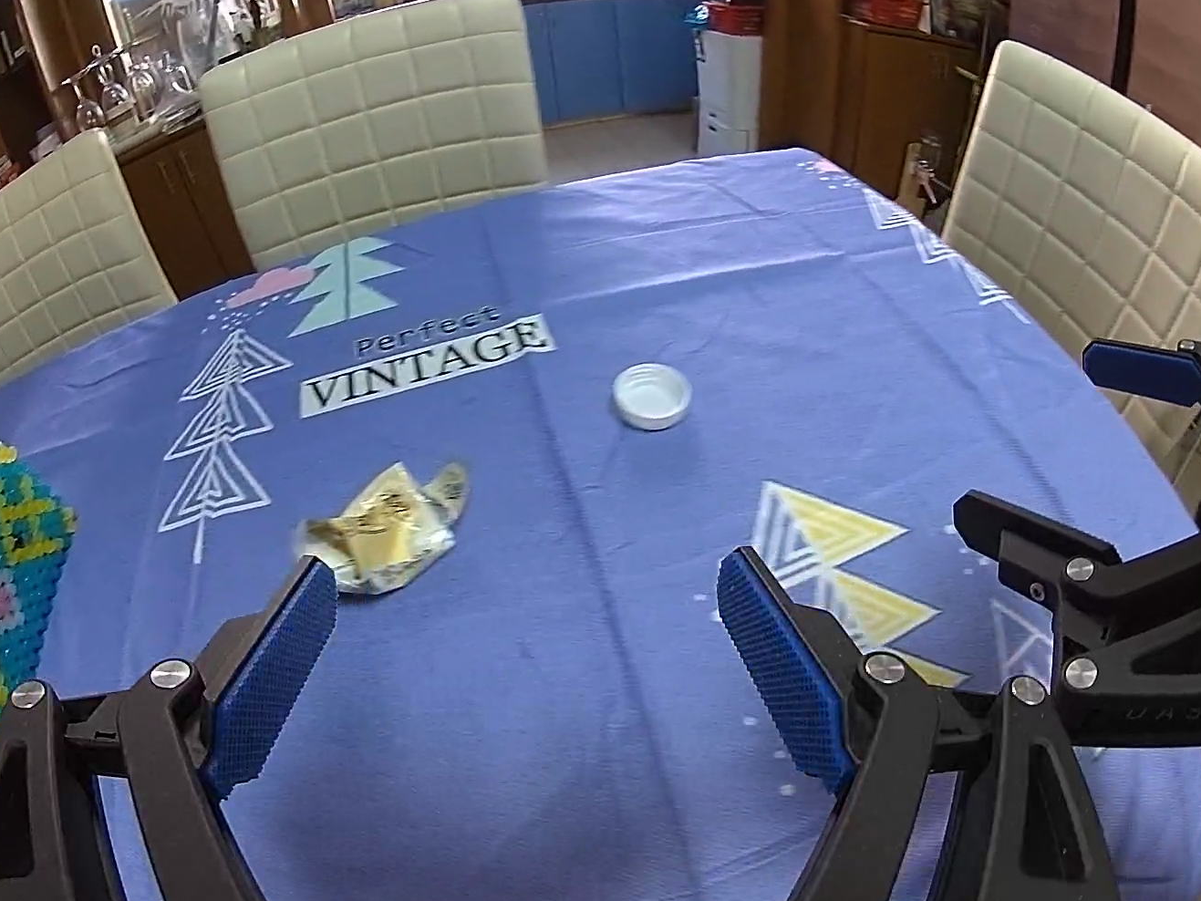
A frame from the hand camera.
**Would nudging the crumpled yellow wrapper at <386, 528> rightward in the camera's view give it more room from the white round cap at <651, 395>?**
No.

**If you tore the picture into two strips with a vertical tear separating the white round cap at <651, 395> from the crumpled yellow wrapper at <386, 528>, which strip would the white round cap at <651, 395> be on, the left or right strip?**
Right.

